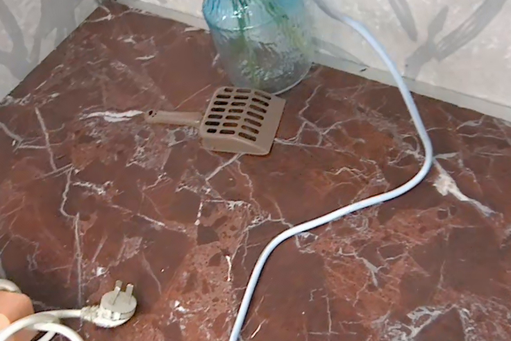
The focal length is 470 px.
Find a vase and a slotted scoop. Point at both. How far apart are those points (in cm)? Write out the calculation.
Vase: pixel (255, 7), depth ≈ 55.5 cm
Slotted scoop: pixel (237, 123), depth ≈ 58.3 cm
Gap across the image ≈ 12.9 cm
Depth gap = 58.3 - 55.5 = 2.8 cm
Straight-line distance = √(gap across the image² + depth gap²) = √(12.9² + 2.8²) = 13.2 cm
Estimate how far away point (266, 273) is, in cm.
48.9
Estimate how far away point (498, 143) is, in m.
0.52
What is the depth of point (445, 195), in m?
0.49
